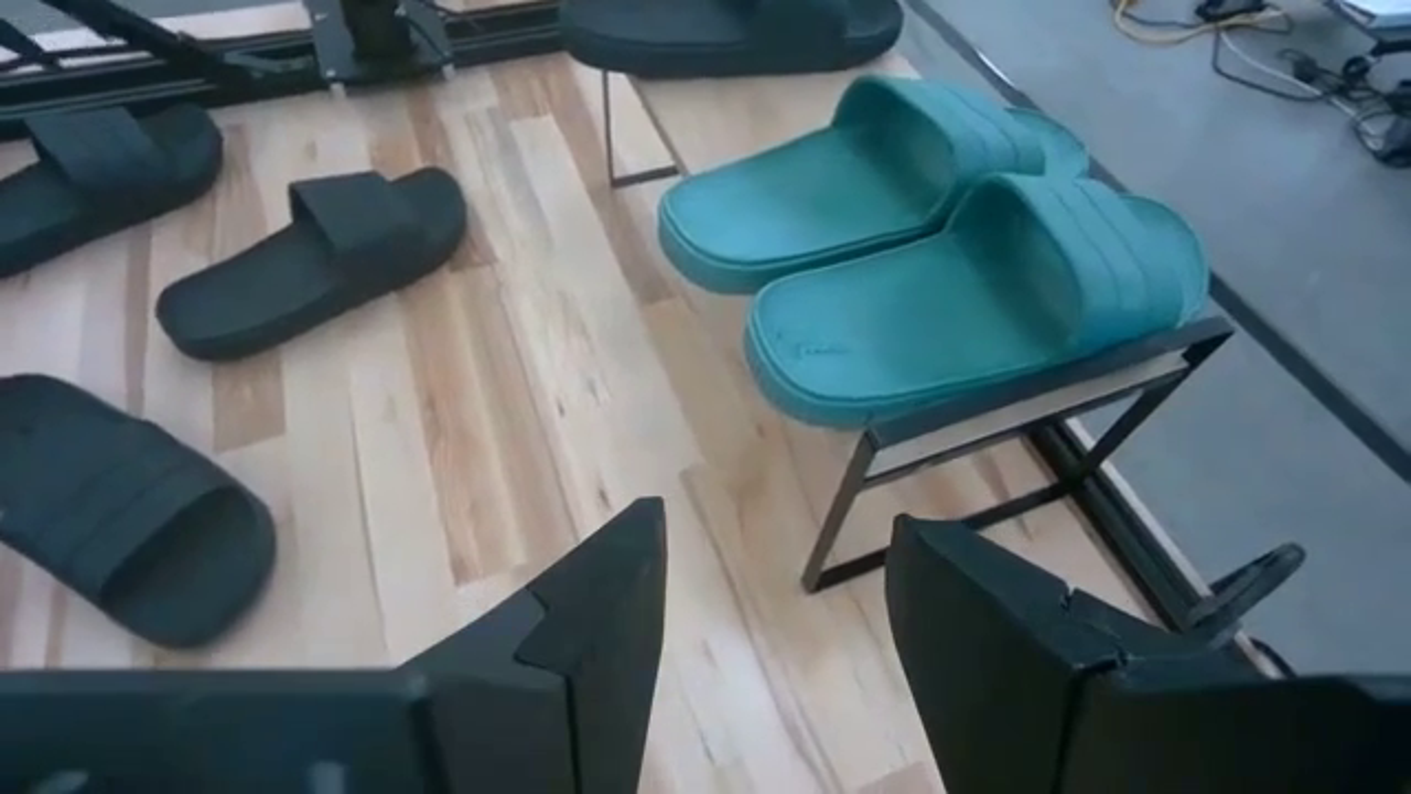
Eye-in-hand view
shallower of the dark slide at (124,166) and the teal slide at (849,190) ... The teal slide
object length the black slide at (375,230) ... 23.7 centimetres
